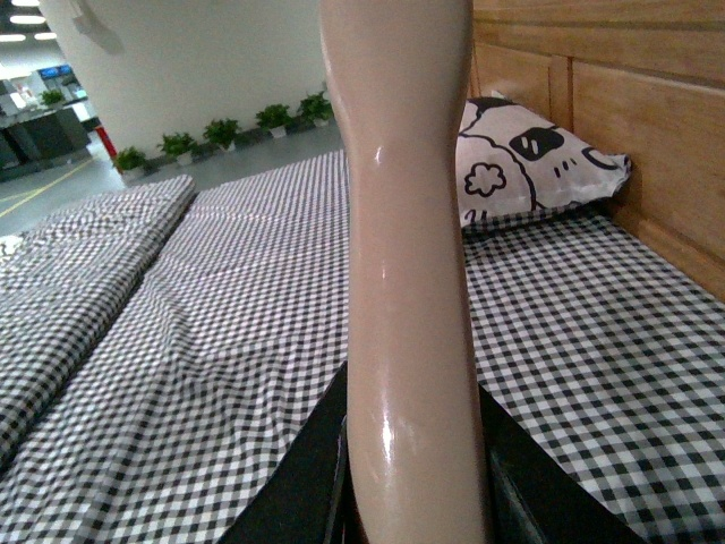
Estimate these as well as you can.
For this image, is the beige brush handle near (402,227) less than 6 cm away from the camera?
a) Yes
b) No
b)
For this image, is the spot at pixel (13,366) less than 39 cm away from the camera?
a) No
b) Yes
a)
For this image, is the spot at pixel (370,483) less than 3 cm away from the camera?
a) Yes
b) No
b)
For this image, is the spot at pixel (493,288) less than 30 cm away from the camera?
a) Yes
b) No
b)
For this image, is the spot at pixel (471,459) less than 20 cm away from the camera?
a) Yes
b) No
a)
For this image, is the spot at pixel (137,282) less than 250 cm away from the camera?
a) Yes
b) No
a)
